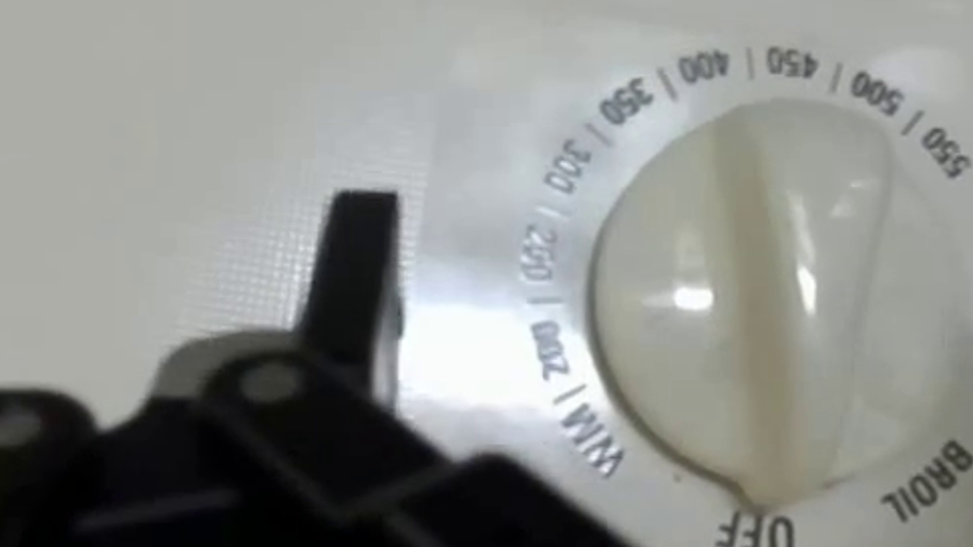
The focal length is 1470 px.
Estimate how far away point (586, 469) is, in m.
0.200
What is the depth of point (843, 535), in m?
0.201
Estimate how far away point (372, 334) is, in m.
0.129
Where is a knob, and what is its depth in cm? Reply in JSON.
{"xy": [776, 274], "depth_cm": 20.4}
